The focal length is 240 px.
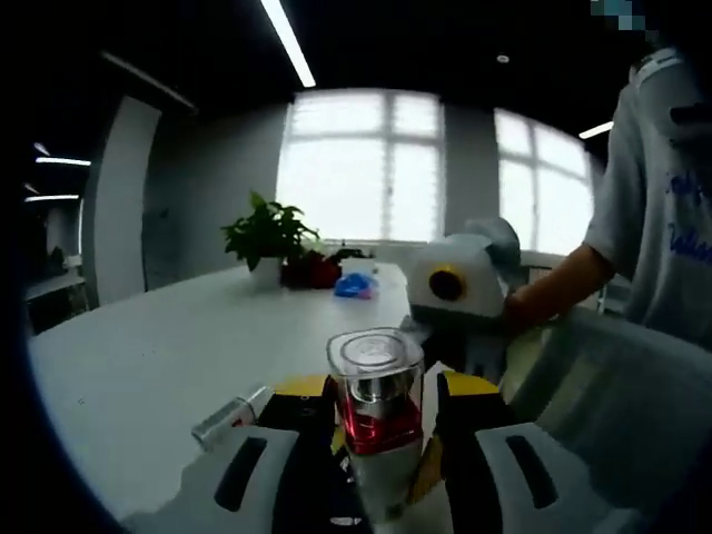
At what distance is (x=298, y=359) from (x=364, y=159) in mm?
2185

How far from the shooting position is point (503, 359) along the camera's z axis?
146 mm

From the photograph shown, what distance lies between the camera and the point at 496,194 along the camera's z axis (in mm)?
2086

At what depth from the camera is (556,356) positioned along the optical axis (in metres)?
0.202

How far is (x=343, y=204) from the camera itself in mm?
2204

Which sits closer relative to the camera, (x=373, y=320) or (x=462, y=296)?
(x=462, y=296)

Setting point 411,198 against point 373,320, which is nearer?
point 373,320

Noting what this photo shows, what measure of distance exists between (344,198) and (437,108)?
56.38 inches

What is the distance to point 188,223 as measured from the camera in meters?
2.007

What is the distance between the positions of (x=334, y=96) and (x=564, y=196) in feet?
9.484

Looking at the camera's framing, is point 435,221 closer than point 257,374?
No

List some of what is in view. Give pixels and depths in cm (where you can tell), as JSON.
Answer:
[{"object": "potted plant", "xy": [267, 235], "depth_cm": 82.3}, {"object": "pump bottle", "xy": [376, 417], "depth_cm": 9.7}, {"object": "white table", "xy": [145, 367]}, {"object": "small tube", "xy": [230, 418], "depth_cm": 18.3}]

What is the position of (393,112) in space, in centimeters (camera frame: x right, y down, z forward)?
(13.6, -168.5, 203.7)

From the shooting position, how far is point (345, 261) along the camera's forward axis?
2.790 feet

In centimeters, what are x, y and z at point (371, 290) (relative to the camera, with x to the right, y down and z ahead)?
(-3.1, 5.5, 79.5)

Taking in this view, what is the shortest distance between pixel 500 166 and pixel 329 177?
1753 millimetres

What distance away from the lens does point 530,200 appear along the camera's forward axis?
6.851 ft

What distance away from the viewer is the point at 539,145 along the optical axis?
1.963m
